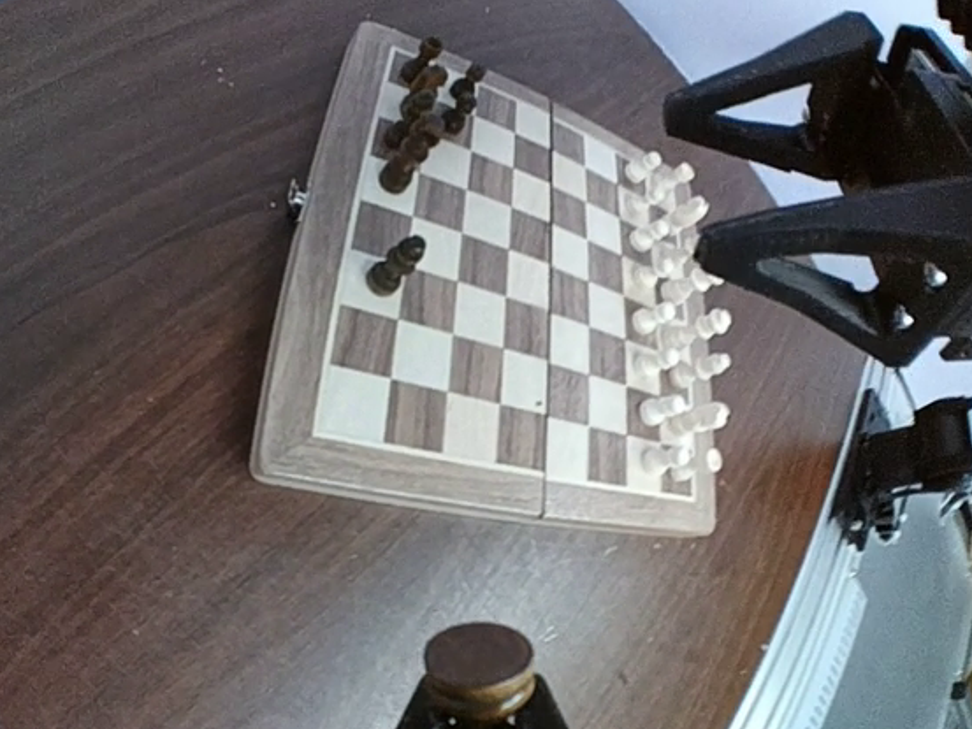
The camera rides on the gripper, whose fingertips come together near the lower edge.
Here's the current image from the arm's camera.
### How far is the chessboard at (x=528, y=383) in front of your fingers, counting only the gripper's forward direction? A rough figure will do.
22 centimetres

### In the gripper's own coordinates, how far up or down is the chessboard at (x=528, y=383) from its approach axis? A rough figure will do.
4 centimetres down

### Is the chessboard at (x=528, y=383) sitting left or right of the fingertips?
right

